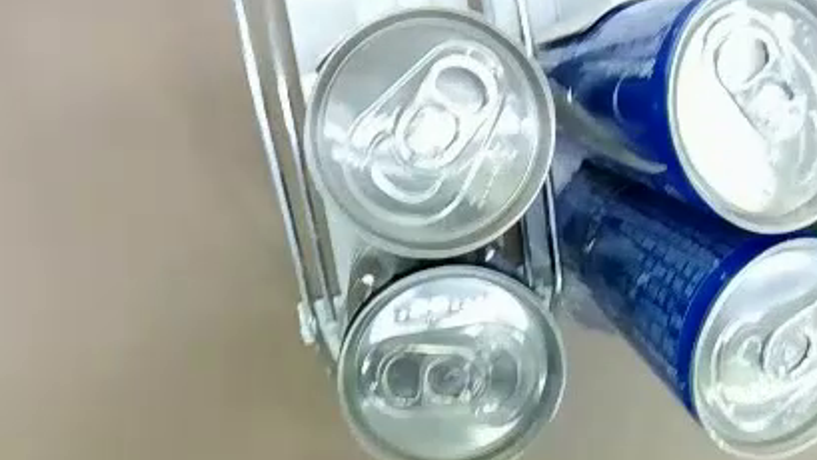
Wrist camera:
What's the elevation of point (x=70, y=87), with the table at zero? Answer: 0.0 cm
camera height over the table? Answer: 27.4 cm
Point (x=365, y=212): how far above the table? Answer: 12.4 cm
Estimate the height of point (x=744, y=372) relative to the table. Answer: 14.2 cm
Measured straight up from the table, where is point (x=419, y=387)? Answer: 12.5 cm
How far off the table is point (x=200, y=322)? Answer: 0.0 cm
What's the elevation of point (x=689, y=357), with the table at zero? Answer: 14.0 cm
